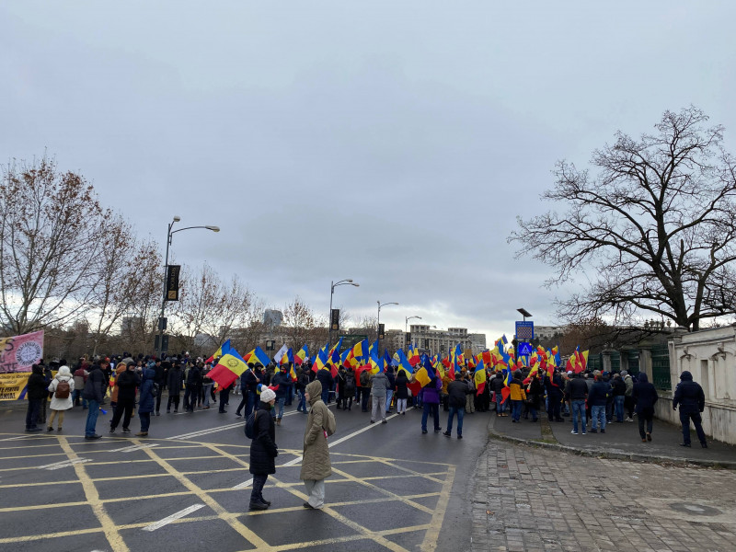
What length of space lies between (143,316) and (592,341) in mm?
29146

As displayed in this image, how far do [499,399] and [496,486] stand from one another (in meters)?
11.0

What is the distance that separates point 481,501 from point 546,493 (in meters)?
1.21

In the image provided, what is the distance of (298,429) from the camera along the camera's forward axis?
13.5 meters

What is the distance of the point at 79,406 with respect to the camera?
18109mm

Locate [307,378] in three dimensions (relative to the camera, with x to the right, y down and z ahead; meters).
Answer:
(-2.22, 3.79, 18.50)

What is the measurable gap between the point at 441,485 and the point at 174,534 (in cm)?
426

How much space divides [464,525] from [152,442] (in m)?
7.86

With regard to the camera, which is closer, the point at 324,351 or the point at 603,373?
the point at 603,373

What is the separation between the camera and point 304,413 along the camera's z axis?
17.2 metres

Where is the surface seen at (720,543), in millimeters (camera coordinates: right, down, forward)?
(3939, 2984, 5594)

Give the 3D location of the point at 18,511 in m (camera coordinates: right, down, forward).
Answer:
(-4.22, 2.85, 6.05)

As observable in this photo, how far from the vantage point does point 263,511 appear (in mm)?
6355

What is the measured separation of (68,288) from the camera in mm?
22062

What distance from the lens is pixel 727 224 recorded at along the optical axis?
66.2 ft

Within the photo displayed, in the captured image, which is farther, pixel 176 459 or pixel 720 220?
pixel 720 220

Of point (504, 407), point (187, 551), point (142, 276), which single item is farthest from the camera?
point (142, 276)

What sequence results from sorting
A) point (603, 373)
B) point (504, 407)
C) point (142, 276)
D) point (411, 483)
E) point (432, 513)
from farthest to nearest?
point (142, 276) > point (504, 407) > point (603, 373) > point (411, 483) > point (432, 513)

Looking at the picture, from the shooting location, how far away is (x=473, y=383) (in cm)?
1992

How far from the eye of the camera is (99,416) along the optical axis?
1558cm

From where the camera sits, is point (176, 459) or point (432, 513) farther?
point (176, 459)

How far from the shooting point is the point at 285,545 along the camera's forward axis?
522cm

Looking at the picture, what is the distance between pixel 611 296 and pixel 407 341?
32.7m
